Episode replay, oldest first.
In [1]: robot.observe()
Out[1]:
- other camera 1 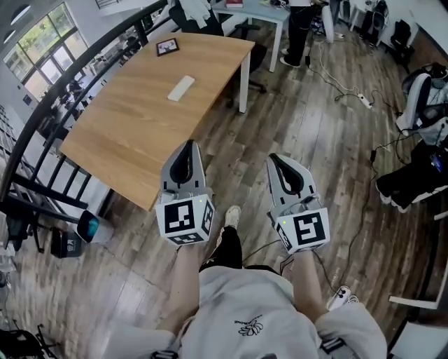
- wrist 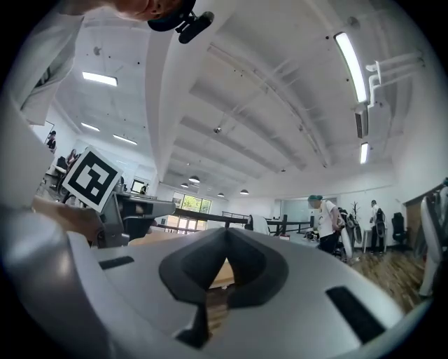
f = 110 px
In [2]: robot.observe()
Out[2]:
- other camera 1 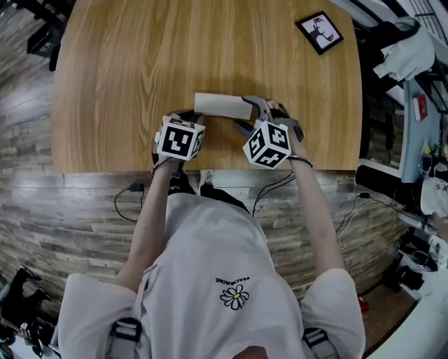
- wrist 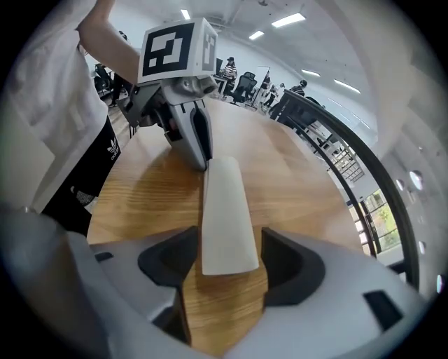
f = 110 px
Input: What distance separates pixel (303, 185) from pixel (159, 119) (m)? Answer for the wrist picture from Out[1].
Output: About 5.60 m
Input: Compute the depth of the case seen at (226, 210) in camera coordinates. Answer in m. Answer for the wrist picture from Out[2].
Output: About 0.14 m
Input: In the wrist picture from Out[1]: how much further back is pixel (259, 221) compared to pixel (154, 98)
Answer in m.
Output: About 0.52 m
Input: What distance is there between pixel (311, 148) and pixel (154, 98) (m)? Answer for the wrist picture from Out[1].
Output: About 4.43 m
